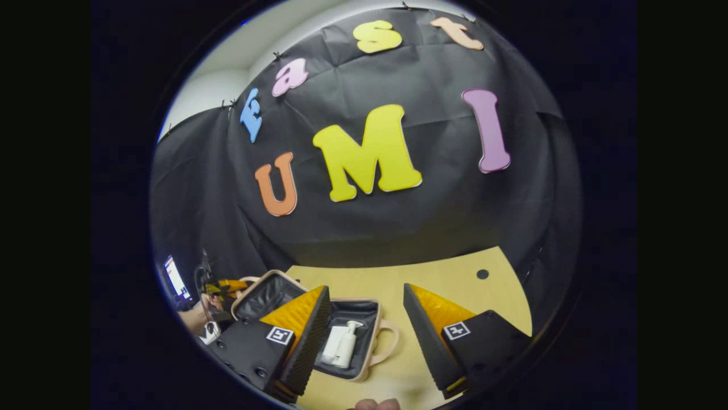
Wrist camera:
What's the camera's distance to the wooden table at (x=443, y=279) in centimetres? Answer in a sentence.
The wooden table at (x=443, y=279) is at a depth of 63.3 cm.

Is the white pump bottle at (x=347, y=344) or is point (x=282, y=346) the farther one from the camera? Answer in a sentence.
Between the white pump bottle at (x=347, y=344) and point (x=282, y=346), the more distant from the lens is the white pump bottle at (x=347, y=344).

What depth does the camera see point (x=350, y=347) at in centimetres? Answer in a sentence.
In this image, the depth of point (x=350, y=347) is roughly 39.7 cm.

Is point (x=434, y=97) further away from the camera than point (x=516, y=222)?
Nope

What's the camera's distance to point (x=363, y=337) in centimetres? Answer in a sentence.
The estimated depth of point (x=363, y=337) from the camera is 44.8 cm.

